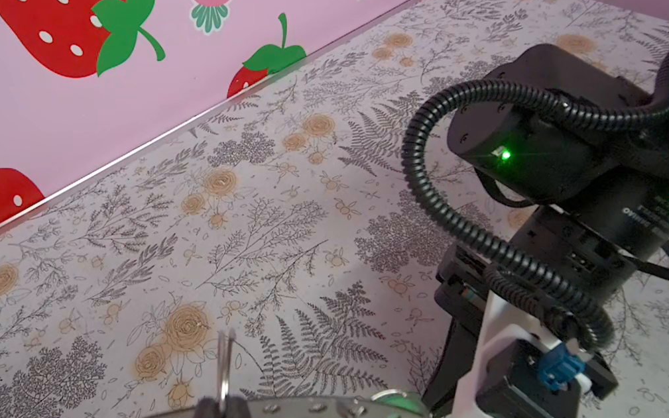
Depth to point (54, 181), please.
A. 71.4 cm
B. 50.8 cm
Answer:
B
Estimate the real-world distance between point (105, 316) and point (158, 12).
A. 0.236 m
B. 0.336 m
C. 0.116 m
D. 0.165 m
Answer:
B
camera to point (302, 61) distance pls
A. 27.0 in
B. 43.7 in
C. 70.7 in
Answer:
A
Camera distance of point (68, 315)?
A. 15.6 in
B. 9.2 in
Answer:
A
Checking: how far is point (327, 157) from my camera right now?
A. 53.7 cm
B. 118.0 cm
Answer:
A
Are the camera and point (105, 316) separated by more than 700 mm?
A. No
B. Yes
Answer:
A
